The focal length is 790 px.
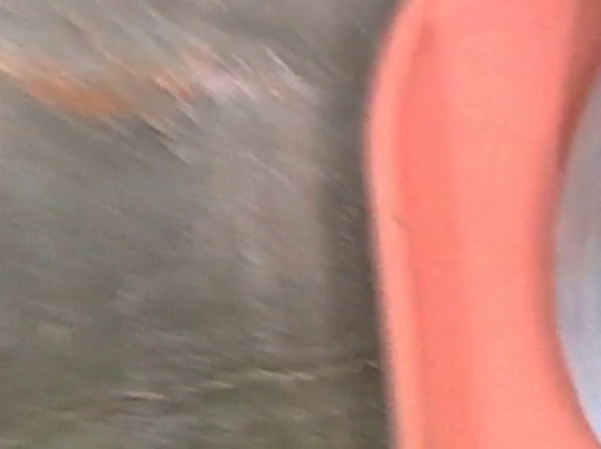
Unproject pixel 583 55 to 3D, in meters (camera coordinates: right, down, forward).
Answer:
(0.042, -0.025, 0.120)

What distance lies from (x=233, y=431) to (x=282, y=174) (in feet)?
0.128

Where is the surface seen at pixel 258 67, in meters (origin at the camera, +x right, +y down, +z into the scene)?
(-0.006, -0.023, 0.115)

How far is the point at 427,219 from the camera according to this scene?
11.5 cm

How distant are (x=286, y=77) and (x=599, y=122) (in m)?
0.045

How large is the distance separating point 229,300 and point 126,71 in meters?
0.036

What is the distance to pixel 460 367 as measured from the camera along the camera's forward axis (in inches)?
4.74

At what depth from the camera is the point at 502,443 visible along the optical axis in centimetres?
12.4

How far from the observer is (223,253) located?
0.116 metres

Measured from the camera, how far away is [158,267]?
0.114 metres

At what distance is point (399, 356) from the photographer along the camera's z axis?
0.368ft

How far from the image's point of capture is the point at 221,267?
4.57 inches

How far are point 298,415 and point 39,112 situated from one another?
0.059 m

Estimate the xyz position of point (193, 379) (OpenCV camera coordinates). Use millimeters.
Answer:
(-16, 23, 117)

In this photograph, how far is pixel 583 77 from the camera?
120 millimetres

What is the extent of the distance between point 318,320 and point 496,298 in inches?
1.05

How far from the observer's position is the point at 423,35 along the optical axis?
109 millimetres

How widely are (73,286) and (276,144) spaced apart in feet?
0.117
